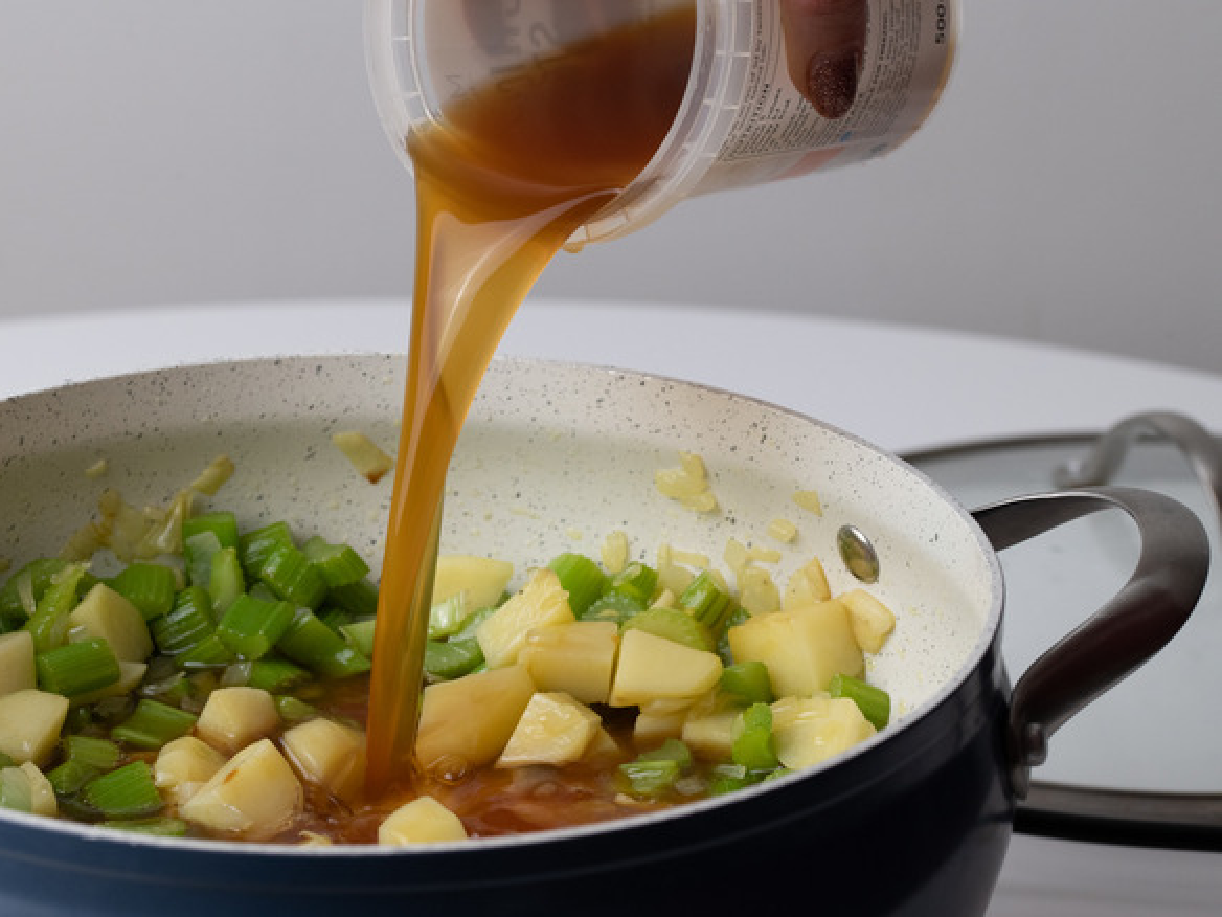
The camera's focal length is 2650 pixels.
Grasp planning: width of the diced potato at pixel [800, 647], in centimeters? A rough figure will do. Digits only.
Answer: 2
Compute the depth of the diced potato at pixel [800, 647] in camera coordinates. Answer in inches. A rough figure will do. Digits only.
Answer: 27
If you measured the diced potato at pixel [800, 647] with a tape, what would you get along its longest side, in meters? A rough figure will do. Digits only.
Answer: 0.03
